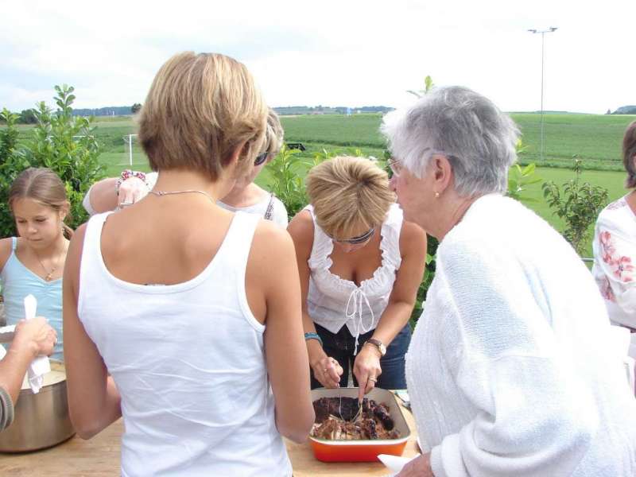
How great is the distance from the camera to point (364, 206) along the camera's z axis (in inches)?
84.0

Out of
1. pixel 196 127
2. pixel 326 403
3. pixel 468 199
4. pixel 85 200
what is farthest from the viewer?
pixel 85 200

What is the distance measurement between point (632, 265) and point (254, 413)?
6.50 ft

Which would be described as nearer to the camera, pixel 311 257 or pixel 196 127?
pixel 196 127

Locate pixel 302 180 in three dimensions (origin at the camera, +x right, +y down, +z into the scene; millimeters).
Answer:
(-110, -414, 3961)

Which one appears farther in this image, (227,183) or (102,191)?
(102,191)

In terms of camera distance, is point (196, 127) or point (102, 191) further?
point (102, 191)

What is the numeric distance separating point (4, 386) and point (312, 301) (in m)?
1.38

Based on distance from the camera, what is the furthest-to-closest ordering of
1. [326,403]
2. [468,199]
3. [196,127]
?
[326,403], [468,199], [196,127]

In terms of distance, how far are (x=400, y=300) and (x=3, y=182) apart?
12.3 ft

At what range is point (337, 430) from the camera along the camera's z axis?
1669 mm

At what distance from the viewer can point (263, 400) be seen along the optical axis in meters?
1.13

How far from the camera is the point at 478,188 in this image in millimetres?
1255

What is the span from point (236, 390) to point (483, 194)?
686 millimetres

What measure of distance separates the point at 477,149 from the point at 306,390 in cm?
64

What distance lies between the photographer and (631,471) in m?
1.06

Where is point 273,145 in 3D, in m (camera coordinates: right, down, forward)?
(-0.16, -0.33, 2.00)

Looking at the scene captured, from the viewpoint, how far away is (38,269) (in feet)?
8.35

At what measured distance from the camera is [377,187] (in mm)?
2158

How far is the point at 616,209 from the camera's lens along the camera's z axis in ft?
8.35

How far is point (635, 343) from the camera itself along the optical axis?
7.26 feet

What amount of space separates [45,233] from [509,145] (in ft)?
6.81

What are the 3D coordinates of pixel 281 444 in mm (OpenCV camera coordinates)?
(-78, 444, 1203)
